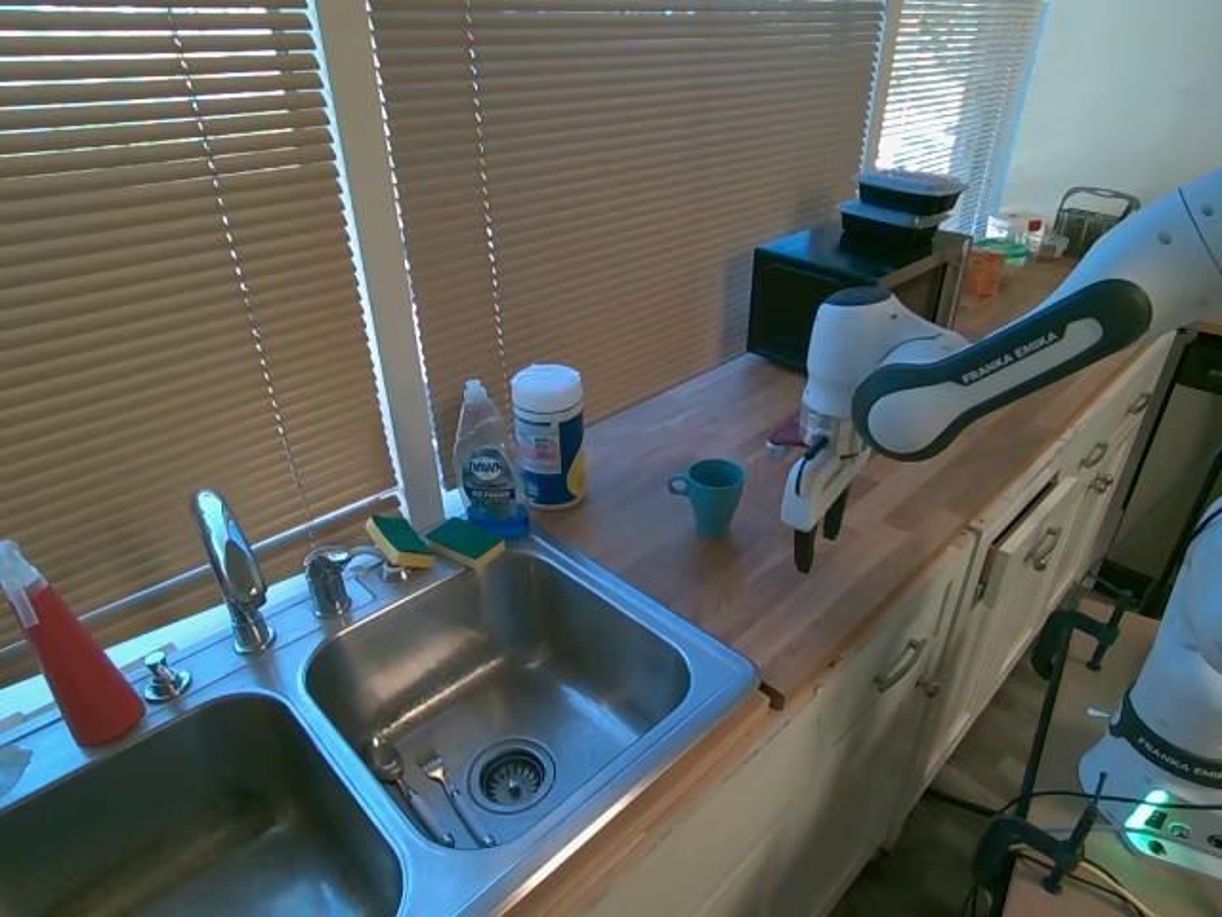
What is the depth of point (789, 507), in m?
0.871
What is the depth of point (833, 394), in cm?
84.5
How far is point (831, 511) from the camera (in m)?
1.008
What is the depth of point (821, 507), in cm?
89.4
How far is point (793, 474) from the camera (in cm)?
85.9
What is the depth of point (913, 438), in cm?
72.6
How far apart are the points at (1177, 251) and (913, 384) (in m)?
0.221
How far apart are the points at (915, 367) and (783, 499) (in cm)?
22.0
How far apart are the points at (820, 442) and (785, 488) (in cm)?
6.5
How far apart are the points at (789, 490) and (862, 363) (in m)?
0.158
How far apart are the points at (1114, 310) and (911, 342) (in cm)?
19.4
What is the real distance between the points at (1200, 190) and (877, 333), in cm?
28.2
